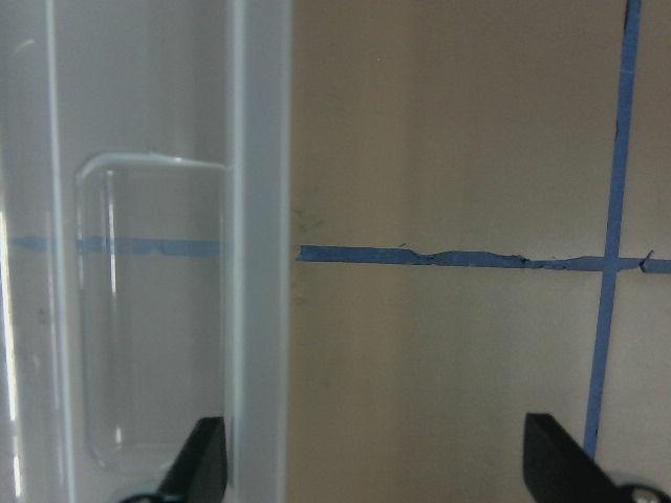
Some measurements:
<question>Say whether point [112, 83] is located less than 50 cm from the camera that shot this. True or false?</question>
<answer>true</answer>
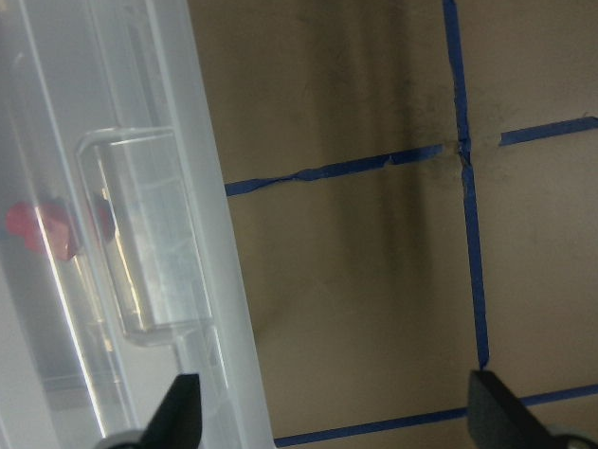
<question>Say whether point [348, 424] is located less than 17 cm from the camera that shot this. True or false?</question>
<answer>false</answer>
